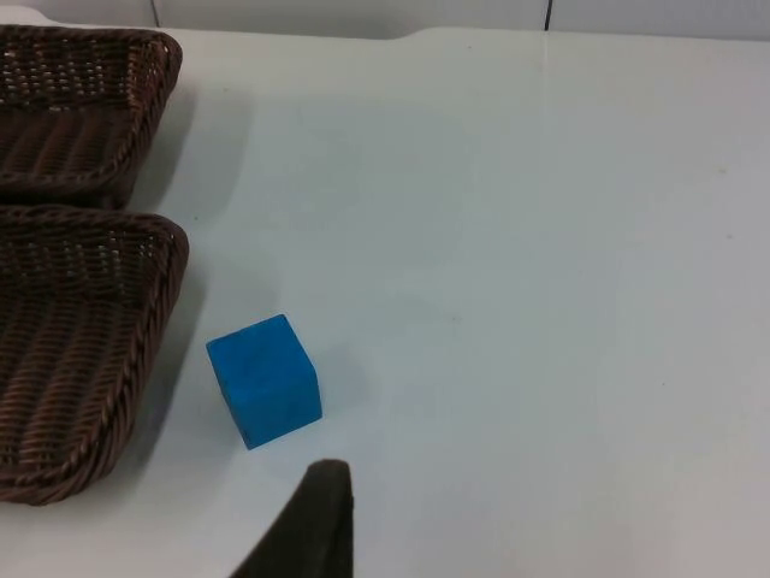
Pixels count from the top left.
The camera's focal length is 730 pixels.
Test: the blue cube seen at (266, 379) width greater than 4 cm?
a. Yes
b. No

a

